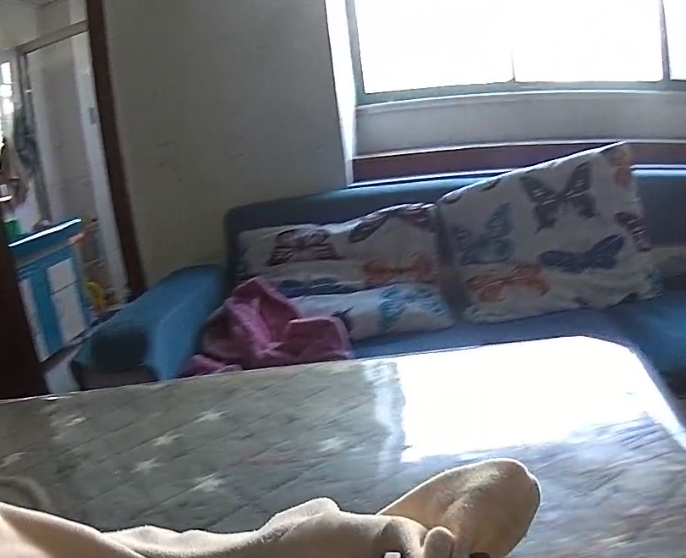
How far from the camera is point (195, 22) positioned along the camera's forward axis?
2.017 meters

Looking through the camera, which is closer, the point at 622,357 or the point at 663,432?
the point at 663,432

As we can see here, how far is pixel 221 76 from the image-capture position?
205.7 centimetres

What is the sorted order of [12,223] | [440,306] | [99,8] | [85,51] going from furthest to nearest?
1. [85,51]
2. [12,223]
3. [99,8]
4. [440,306]

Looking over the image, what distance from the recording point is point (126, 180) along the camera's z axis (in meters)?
2.165

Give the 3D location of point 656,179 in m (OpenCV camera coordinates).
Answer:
(0.988, -0.363, 1.847)

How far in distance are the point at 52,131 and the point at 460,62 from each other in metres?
2.915

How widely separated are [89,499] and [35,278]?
9.801ft

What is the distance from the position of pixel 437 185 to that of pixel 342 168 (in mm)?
328

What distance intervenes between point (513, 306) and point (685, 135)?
1.468 metres

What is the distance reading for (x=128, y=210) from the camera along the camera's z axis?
2186mm

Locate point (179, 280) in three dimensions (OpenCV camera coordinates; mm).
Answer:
(-484, -8, 1836)

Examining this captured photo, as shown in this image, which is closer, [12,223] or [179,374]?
[179,374]

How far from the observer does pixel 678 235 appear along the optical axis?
1824 millimetres

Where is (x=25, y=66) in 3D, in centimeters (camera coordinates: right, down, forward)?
(-217.2, -154.5, 375.8)

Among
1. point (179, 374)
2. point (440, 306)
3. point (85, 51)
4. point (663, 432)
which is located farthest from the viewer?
point (85, 51)

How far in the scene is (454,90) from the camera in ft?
8.704

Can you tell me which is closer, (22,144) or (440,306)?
(440,306)

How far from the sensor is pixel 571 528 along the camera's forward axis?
1.043ft

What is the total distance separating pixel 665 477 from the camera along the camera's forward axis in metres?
0.344

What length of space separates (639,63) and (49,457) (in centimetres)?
282.6

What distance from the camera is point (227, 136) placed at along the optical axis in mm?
2101

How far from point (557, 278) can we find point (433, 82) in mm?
1303
